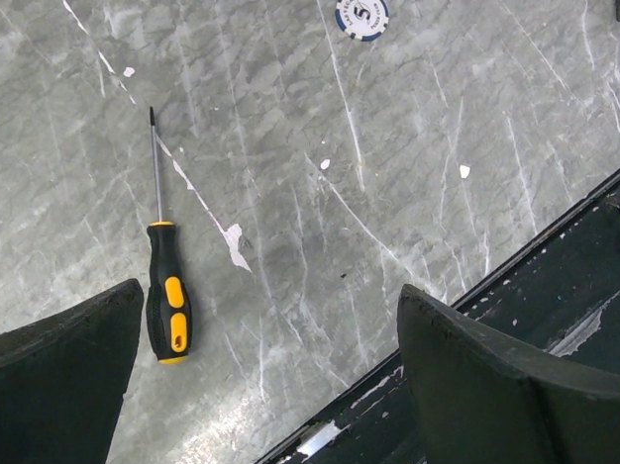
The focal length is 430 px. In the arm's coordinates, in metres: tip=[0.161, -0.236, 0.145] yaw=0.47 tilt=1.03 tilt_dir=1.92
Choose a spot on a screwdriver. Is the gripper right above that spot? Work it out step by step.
Screwdriver: pixel (166, 306)
Spot straight below the gripper: (235, 293)
Offset right in the picture ≈ -0.041 m
Offset up in the picture ≈ -0.008 m
Picture right, in the arm's axes = (cos(yaw), sin(yaw)) = (cos(0.47), sin(0.47)) = (0.892, 0.453)
Picture up, in the arm's axes = (-sin(yaw), cos(yaw)) = (-0.453, 0.892)
Move = offset right × picture right + offset up × picture up = -0.041 × (0.892, 0.453) + (-0.008) × (-0.453, 0.892) = (-0.033, -0.026) m
Target = tip + move = (0.161, -0.236) + (-0.033, -0.026) = (0.128, -0.262) m
Length of the move = √((-0.033)² + (-0.026)²) = 0.042 m
Lined up (within 0.02 m)? 0.042 ≥ 0.02, so no
